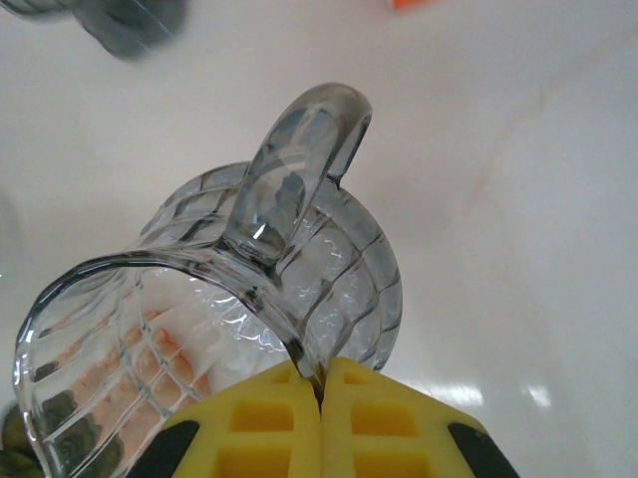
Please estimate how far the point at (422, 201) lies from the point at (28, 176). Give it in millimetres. 332 millimetres.
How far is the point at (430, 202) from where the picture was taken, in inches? 10.0 inches.
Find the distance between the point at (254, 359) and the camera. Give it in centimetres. 14.4 centimetres.
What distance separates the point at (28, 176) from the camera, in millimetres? 338 millimetres.
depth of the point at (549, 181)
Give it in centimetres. 23.5 centimetres.
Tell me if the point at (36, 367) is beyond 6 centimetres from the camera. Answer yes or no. Yes.
